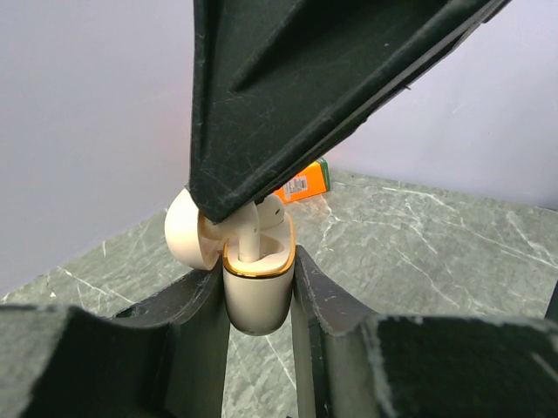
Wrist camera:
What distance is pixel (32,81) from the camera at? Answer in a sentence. From the lens, pixel (32,81) is about 0.56 metres away.
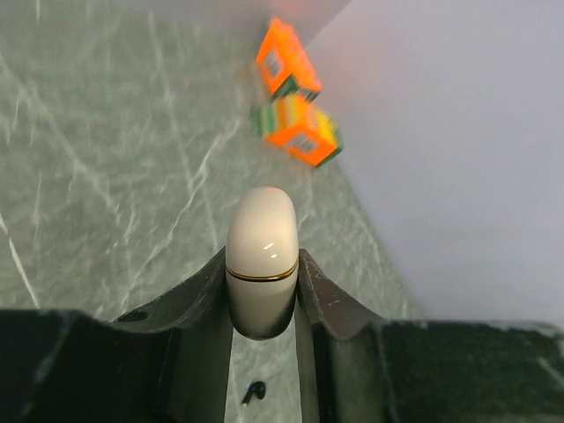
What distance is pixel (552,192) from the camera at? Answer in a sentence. From the lens, pixel (552,192) is about 0.58 metres away.
